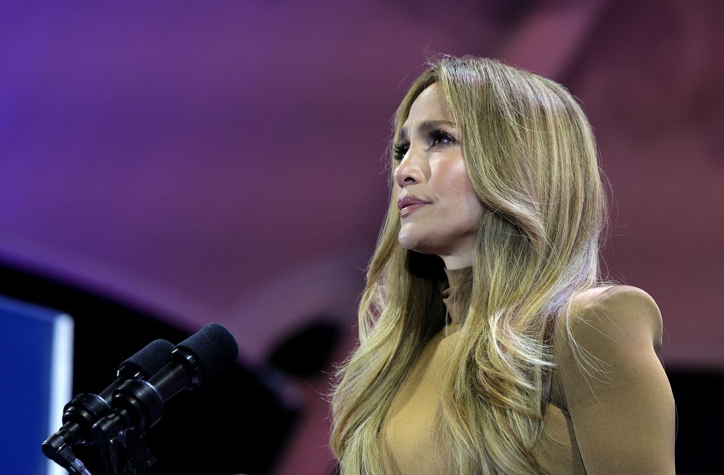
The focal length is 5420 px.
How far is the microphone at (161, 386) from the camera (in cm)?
528.6
